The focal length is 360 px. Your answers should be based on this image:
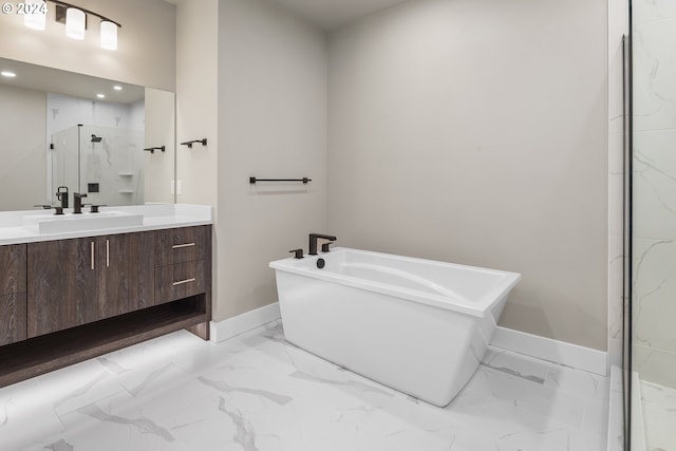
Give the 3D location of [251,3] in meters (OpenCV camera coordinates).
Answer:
(-0.68, -1.76, 2.84)

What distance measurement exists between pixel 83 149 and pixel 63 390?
1601mm

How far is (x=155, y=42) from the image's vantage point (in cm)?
285

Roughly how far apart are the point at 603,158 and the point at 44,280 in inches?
129

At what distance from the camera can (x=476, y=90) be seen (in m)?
2.61

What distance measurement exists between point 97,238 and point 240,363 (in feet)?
3.86

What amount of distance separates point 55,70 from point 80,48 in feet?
0.78

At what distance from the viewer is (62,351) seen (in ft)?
6.76

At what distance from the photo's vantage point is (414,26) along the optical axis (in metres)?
2.91

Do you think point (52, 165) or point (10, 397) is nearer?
point (10, 397)

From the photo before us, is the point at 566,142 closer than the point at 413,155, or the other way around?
the point at 566,142

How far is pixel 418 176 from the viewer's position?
2957 millimetres

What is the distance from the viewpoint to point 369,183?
330 cm

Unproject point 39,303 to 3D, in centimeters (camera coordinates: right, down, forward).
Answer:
(-160, 42, 192)

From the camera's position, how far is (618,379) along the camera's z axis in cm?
206

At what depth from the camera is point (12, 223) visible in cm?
225

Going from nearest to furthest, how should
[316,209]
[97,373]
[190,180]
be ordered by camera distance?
[97,373] < [190,180] < [316,209]

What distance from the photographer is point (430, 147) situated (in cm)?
288

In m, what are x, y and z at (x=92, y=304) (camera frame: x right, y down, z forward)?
(-1.46, 0.47, 2.13)

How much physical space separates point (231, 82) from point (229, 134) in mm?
393

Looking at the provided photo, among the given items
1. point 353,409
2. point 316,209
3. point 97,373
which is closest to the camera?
point 353,409

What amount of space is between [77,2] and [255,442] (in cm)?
293

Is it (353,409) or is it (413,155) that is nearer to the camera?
(353,409)
